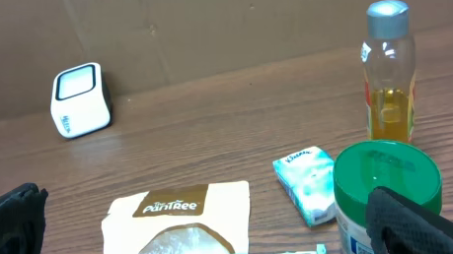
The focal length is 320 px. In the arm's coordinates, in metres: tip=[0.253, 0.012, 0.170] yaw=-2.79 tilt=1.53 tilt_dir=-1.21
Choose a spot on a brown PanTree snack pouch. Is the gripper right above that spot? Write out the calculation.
Brown PanTree snack pouch: pixel (182, 224)
Going straight down, the gripper lands: below the image
Offset right in the image ~ -0.071 m
Offset up in the image ~ 0.129 m
Image right, in the arm's axes = (cos(yaw), sin(yaw)) = (cos(-2.79), sin(-2.79)) = (-0.939, -0.344)
Image up, in the arm's axes = (-sin(yaw), cos(yaw)) = (0.344, -0.939)
Move = offset right * image right + offset up * image up = -0.071 * (-0.939, -0.344) + 0.129 * (0.344, -0.939) = (0.111, -0.097) m
Target = tip + move = (0.253, 0.012) + (0.111, -0.097) = (0.364, -0.085) m
Distance to move = sqrt(0.111**2 + (-0.097)**2) = 0.147 m
Lined up (within 0.02 m)? 0.147 >= 0.02, so no
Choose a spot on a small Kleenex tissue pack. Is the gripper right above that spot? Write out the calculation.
Small Kleenex tissue pack: pixel (305, 168)
Going straight down, the gripper lands: below the image
Offset right in the image ~ 0.050 m
Offset up in the image ~ 0.172 m
Image right, in the arm's axes = (cos(yaw), sin(yaw)) = (cos(-2.79), sin(-2.79)) = (-0.939, -0.344)
Image up, in the arm's axes = (-sin(yaw), cos(yaw)) = (0.344, -0.939)
Move = offset right * image right + offset up * image up = 0.050 * (-0.939, -0.344) + 0.172 * (0.344, -0.939) = (0.012, -0.179) m
Target = tip + move = (0.253, 0.012) + (0.012, -0.179) = (0.265, -0.167) m
Distance to move = sqrt(0.012**2 + (-0.179)**2) = 0.179 m
Lined up (within 0.02 m)? 0.179 >= 0.02, so no
